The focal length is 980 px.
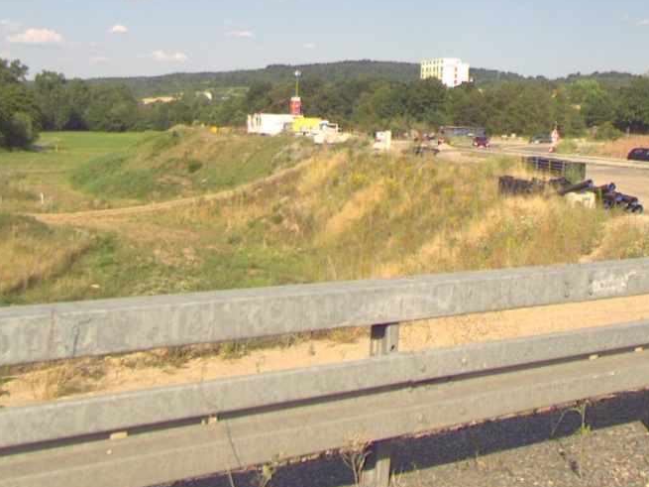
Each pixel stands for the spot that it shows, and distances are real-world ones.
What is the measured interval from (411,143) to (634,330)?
224 ft

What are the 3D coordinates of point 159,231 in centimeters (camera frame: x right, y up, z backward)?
(-1234, 90, -7368)

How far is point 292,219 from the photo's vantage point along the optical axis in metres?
71.3

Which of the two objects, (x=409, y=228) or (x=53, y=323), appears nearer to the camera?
(x=53, y=323)

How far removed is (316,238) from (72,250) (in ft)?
56.1

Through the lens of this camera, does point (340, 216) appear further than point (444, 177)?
Yes

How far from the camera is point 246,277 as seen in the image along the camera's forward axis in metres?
58.1

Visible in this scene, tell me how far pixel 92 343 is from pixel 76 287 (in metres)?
17.4

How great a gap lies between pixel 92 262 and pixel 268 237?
1318cm

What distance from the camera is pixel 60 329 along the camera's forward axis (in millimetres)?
32668

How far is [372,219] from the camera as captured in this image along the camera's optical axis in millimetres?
61970

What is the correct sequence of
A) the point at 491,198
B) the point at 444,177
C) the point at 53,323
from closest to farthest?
the point at 53,323 < the point at 491,198 < the point at 444,177

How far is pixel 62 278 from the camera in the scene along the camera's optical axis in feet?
178

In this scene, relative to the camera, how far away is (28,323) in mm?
33030

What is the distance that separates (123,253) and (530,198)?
3185cm

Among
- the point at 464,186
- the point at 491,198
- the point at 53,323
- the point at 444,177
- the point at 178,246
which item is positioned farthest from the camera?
the point at 178,246

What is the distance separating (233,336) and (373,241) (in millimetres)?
17701

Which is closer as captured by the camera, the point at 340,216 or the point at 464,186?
the point at 464,186

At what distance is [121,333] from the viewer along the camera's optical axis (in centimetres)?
3535

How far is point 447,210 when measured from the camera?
51.6 meters

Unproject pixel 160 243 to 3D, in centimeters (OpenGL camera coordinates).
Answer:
(-1142, 5, -6850)

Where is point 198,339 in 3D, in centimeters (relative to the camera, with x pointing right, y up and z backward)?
(-509, -370, -4029)

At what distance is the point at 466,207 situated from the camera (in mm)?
46373
